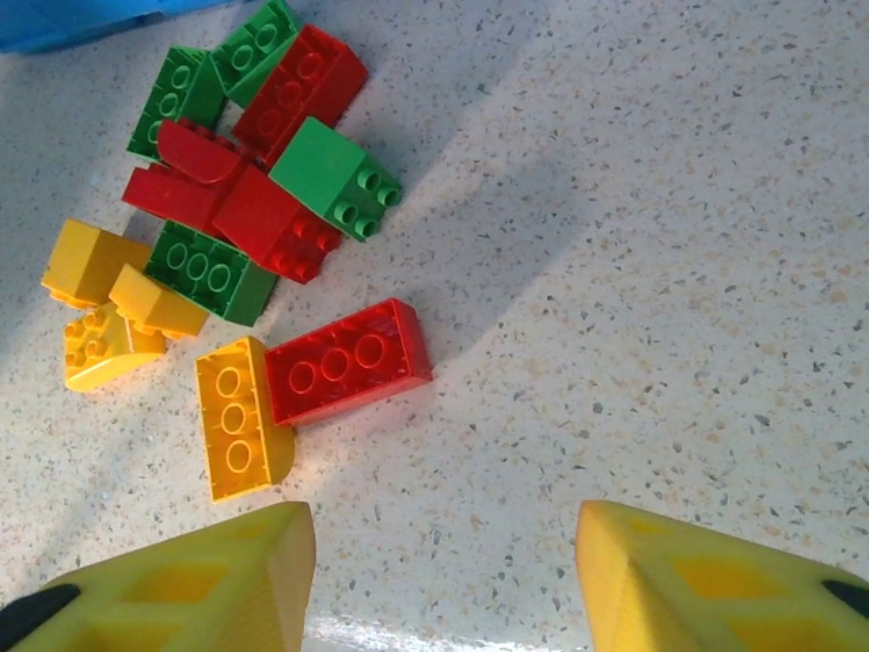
(1) Claim one: the red lego at pixel (363, 359) sits left of the yellow brick at pixel (88, 257). Claim two: the red lego at pixel (363, 359) sits right of the yellow brick at pixel (88, 257). Which claim is false, the second claim or the first claim?
Solution: the first claim
(2) Of the yellow brick at pixel (88, 257) and the red lego at pixel (363, 359), how many sit further right in the photo than the red lego at pixel (363, 359): none or one?
Solution: none
(3) Pulling the yellow lego at pixel (249, 451) toward the side edge of the photo it's farthest from: left or right?
Solution: right
